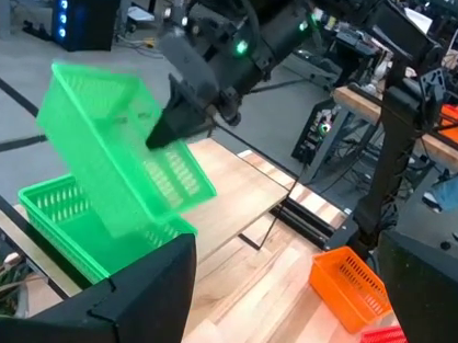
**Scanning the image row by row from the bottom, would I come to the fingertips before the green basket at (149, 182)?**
yes

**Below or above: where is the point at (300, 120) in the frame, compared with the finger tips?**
above

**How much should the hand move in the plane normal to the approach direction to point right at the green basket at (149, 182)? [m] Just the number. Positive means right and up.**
-0.124, -0.071

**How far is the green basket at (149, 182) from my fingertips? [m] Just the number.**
0.300

